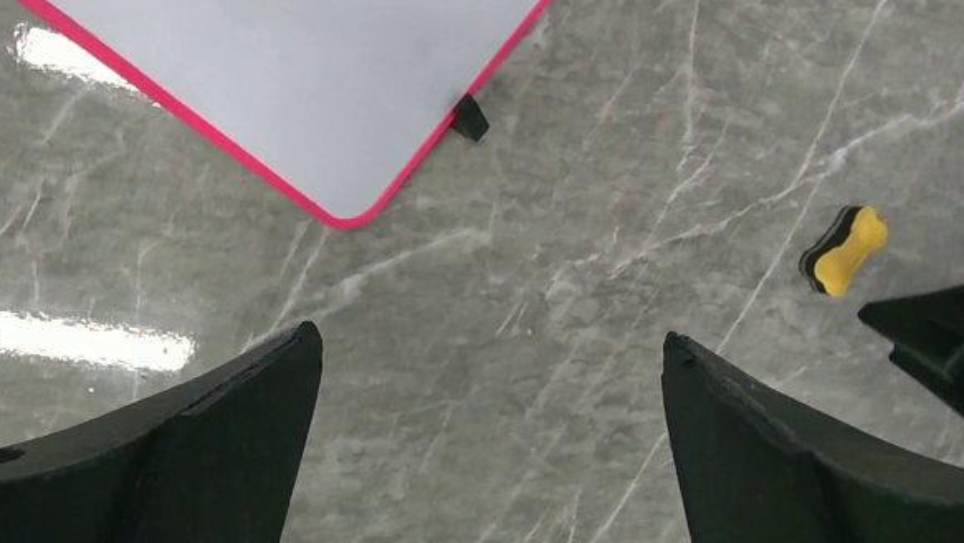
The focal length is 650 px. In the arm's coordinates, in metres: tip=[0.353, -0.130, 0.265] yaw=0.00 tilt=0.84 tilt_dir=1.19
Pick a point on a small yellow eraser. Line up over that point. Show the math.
Small yellow eraser: at (857, 232)
Going straight down, the gripper lands at: (344, 250)
Offset right in the image ≈ 0.381 m
Offset up in the image ≈ 0.006 m
Image right, in the arm's axes = (cos(yaw), sin(yaw)) = (cos(0.00), sin(0.00)) = (1.000, 0.000)
Image up, in the arm's axes = (-sin(yaw), cos(yaw)) = (0.000, 1.000)
Move = offset right × image right + offset up × image up = 0.381 × (1.000, 0.000) + 0.006 × (0.000, 1.000) = (0.381, 0.006) m
Target = tip + move = (0.353, -0.130) + (0.381, 0.006) = (0.734, -0.124) m
Distance to move = √(0.381² + 0.006²) = 0.381 m
Lined up before the move (within 0.02 m)? 0.381 ≥ 0.02, so no
